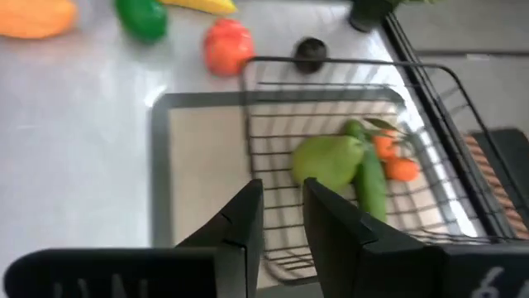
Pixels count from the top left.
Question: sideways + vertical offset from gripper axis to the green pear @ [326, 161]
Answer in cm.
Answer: right 6.3 centimeters, then down 7.0 centimeters

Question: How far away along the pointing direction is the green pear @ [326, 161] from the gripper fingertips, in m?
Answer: approx. 0.189 meters

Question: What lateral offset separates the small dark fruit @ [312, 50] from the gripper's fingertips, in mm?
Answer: right 64 millimeters

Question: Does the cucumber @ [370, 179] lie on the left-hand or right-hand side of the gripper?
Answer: right

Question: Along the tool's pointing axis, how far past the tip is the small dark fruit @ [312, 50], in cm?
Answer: approx. 34.6 centimeters

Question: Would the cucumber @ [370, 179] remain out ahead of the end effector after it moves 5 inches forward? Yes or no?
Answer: yes

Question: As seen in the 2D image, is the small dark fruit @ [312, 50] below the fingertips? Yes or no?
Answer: no

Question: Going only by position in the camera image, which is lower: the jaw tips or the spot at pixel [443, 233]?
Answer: the spot at pixel [443, 233]

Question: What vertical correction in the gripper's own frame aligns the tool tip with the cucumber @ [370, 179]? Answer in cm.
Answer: down 10.7 centimeters

